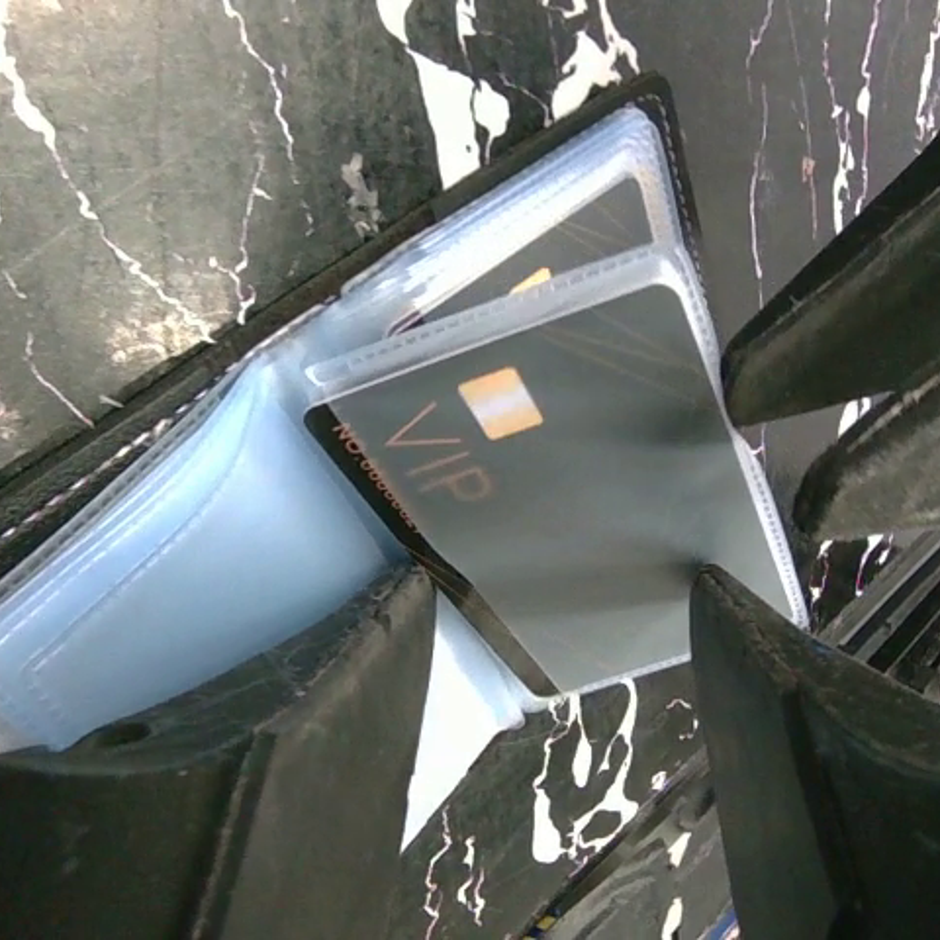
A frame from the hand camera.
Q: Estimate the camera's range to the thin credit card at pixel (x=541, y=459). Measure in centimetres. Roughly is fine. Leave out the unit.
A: 13
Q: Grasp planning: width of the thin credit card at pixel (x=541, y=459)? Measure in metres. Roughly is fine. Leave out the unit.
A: 0.05
